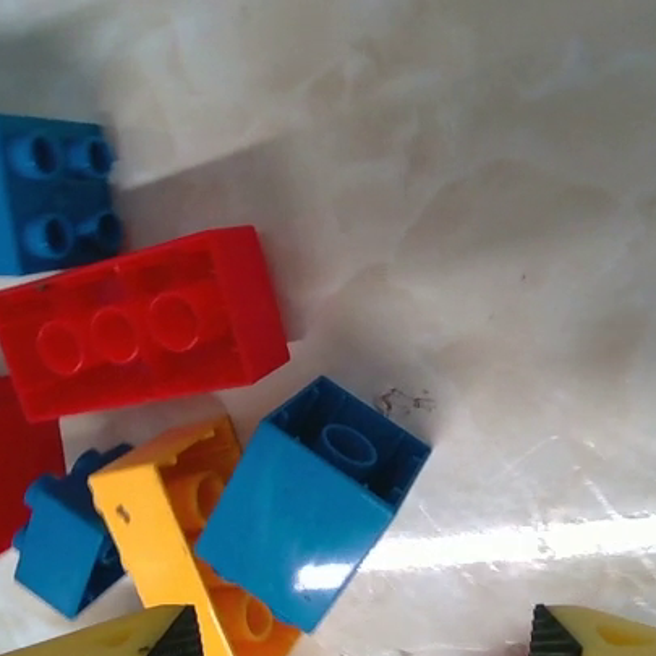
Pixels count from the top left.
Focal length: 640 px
- Which side border of the image, right or left, has less space between it and the red lego at 170,319? Format: JSON
- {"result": "left"}
- Relative to the gripper in the camera image, which side does the red lego at 170,319 occupy, left or right? Format: JSON
- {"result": "left"}
